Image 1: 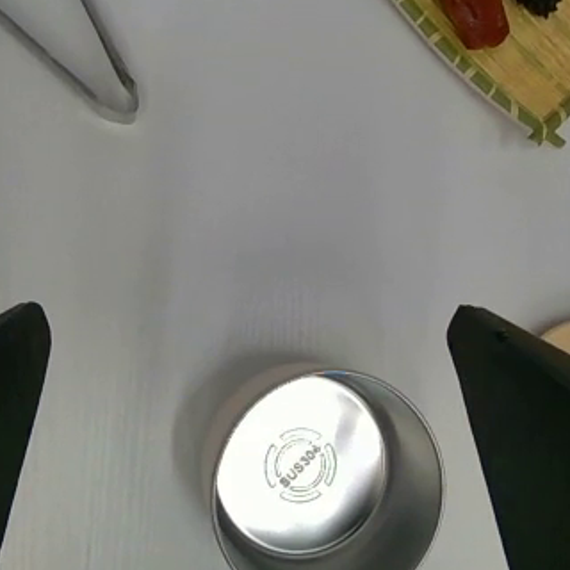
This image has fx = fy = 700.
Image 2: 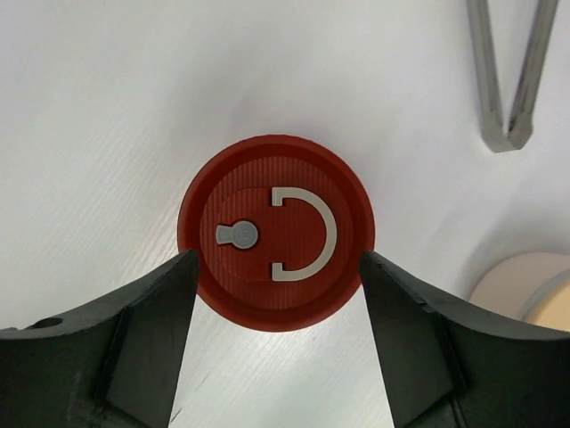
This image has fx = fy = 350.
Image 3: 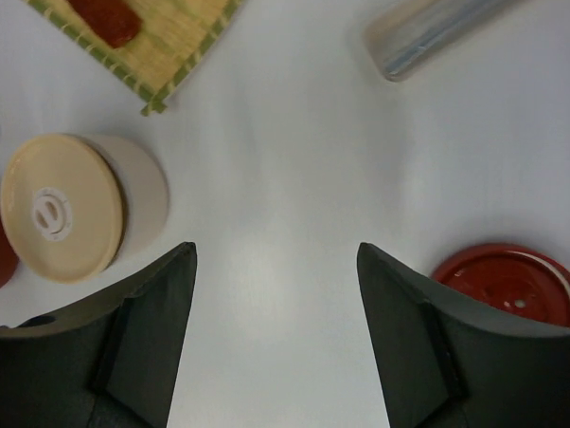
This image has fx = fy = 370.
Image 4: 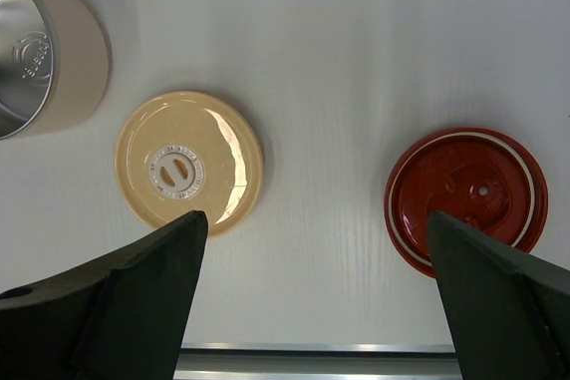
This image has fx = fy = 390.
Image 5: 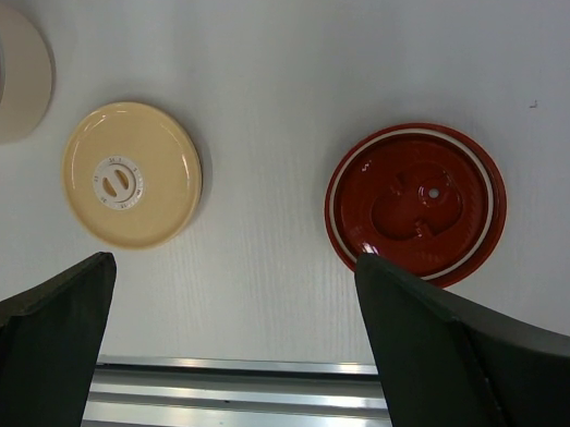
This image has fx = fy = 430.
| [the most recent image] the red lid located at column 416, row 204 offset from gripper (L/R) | Right by 0.126 m |
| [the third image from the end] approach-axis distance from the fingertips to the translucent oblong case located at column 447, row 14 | 0.184 m |
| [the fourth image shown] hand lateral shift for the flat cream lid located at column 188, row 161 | Left by 0.097 m |
